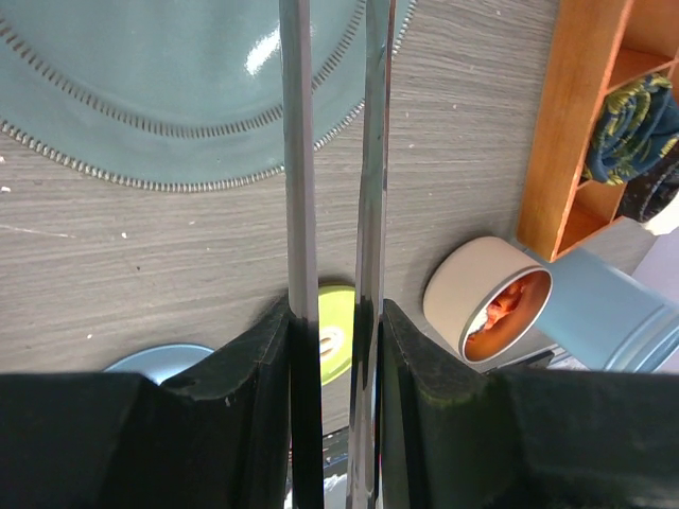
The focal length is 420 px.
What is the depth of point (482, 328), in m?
0.415
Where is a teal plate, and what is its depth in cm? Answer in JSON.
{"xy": [150, 94], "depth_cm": 18.7}
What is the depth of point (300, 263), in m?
0.110
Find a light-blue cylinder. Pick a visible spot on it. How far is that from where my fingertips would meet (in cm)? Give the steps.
Where the fingertips would meet: pixel (333, 303), depth ≈ 14.9 cm
Light-blue cylinder: pixel (609, 320), depth ≈ 40.4 cm
Ahead = object depth - fingertip depth = 40.4 - 14.9 = 25.5 cm
Right of the fingertips ≈ 26.6 cm
Down from the fingertips ≈ 4.6 cm
Total distance = √(ahead² + right² + down²) = √(25.5² + 26.6² + 4.6²) = 37.1 cm
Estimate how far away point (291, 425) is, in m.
0.098
